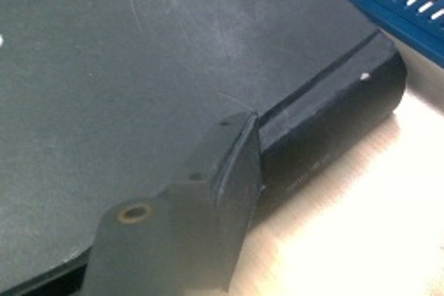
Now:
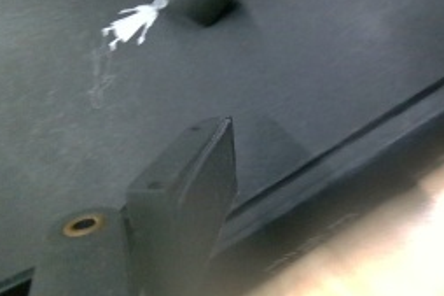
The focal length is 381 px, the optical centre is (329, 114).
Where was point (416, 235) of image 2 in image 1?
[306, 252]
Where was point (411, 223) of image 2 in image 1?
[300, 240]
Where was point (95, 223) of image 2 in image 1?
on the gripper
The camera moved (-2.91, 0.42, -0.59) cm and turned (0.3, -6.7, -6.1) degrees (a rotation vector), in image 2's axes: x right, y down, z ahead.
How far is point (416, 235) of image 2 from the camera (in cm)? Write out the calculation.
Match in image 1: (306, 252)
Lens distortion: small
With the camera's turn undone = (306, 252) rotated by (-0.3, 6.7, 6.1) degrees = (336, 253)
Disparity in x = 336 - 416 = -80 px
Pixels from centre = 336 - 329 = 7 px
Depth = (focal length × move right - pixels from centre × move ahead) / disparity = (381 × (-2.91) - 7 × (-0.59)) / (-80) = (-1108.71 - (-4.13)) / (-80) = -1104.58 / (-80) = 13.8 cm
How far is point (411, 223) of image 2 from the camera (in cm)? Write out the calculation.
Match in image 1: (300, 240)
Lens distortion: small
With the camera's turn undone = (300, 240) rotated by (-0.3, 6.7, 6.1) degrees = (331, 240)
Disparity in x = 331 - 411 = -80 px
Pixels from centre = 331 - 329 = 2 px
Depth = (focal length × move right - pixels from centre × move ahead) / disparity = (381 × (-2.91) - 2 × (-0.59)) / (-80) = (-1108.71 - (-1.18)) / (-80) = -1107.53 / (-80) = 13.8 cm
